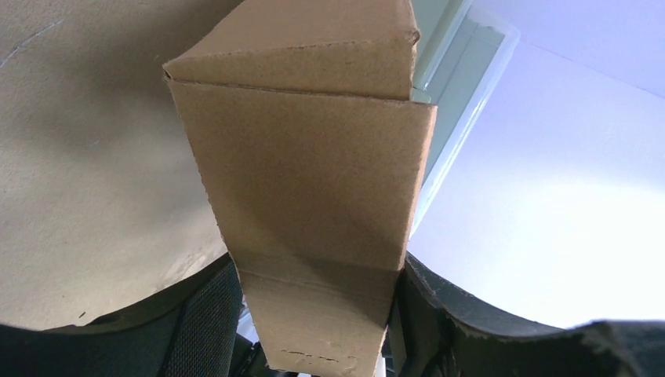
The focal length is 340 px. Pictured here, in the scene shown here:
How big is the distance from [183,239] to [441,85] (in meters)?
0.444

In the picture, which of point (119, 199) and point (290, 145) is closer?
point (290, 145)

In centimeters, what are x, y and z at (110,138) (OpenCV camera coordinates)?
(-12.7, -2.9, 18.6)

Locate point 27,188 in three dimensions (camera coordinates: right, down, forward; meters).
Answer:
(-0.146, -0.002, 0.157)

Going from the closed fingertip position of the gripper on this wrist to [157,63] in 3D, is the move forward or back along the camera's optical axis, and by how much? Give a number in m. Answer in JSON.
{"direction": "forward", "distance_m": 0.042}

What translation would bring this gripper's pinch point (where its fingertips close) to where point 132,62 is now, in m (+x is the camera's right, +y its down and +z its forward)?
(-0.100, -0.092, 0.027)

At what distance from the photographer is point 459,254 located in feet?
2.504

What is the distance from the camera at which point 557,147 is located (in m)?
0.739

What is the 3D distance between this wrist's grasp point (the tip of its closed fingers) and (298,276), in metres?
0.037

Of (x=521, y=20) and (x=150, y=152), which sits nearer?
(x=150, y=152)

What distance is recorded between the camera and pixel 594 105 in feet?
2.397

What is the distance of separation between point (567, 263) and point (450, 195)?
0.950 ft

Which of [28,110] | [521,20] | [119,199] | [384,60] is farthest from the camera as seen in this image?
[521,20]

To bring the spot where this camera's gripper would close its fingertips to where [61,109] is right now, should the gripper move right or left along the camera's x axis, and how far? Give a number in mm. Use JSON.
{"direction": "left", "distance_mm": 120}

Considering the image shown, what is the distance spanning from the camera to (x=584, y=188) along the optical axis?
2.392ft

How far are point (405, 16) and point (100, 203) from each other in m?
0.212

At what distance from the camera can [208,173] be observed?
8.8 cm

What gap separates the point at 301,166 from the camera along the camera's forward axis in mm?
83

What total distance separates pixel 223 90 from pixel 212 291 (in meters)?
0.057

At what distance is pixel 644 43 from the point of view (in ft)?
1.948

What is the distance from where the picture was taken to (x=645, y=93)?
2.349 ft

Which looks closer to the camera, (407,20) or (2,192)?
(407,20)

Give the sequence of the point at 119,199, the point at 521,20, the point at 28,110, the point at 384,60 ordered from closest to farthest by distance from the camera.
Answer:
the point at 384,60 < the point at 28,110 < the point at 119,199 < the point at 521,20

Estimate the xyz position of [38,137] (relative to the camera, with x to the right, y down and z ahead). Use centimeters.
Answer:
(-13.5, -2.4, 15.0)

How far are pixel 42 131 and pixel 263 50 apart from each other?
0.145 meters

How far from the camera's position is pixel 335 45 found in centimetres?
6.4

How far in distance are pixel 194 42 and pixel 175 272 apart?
23.0cm
